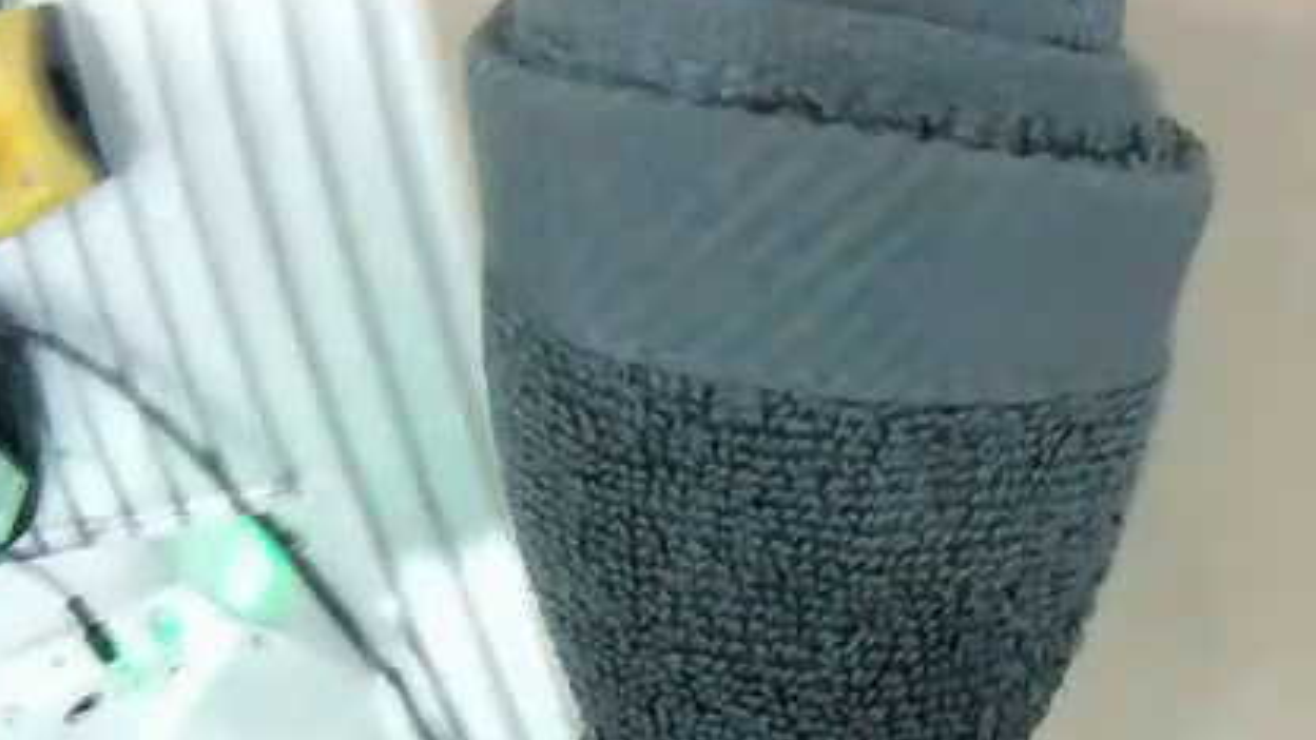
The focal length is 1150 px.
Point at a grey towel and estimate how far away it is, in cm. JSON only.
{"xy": [846, 200], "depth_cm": 7.3}
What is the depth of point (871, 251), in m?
0.075
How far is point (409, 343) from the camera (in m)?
0.436
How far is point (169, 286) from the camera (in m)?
0.412
